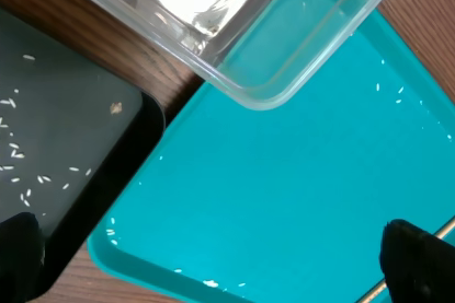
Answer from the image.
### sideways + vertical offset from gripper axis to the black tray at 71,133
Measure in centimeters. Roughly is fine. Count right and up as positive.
(-10, -6)

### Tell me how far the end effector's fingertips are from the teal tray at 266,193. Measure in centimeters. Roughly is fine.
25

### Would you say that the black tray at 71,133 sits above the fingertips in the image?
yes

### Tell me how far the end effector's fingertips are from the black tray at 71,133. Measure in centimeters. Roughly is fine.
19

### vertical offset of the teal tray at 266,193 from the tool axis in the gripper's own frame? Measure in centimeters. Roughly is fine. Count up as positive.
-14

